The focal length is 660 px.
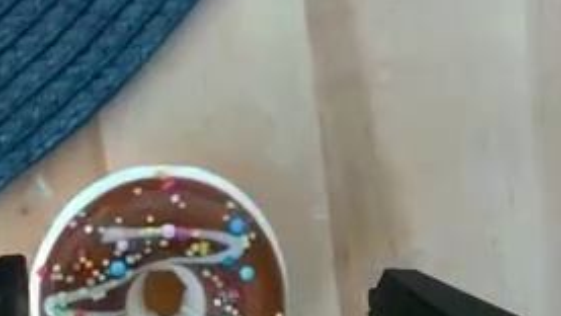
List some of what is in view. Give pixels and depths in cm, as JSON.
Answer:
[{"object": "small brown donut", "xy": [158, 296], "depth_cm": 11.9}]

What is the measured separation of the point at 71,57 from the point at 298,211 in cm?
5.6

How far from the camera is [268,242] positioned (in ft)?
0.391

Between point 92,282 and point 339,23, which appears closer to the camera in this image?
point 92,282

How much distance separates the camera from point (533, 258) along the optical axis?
15.6 cm

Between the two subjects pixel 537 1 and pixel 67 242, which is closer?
pixel 67 242

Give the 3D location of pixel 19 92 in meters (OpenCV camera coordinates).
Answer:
(-0.048, -0.012, 0.115)

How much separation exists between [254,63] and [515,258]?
73mm

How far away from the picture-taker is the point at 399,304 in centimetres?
9.8

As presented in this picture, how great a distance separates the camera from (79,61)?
11.8 centimetres

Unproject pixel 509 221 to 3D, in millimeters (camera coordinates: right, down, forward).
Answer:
(48, 14, 154)

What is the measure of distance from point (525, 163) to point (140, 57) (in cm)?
8.6

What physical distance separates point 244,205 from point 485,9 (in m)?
0.068

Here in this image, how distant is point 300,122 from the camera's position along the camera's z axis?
13.7 centimetres

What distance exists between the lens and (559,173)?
156mm

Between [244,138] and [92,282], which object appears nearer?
[92,282]

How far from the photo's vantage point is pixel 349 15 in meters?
0.138

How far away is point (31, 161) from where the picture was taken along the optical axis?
0.384ft
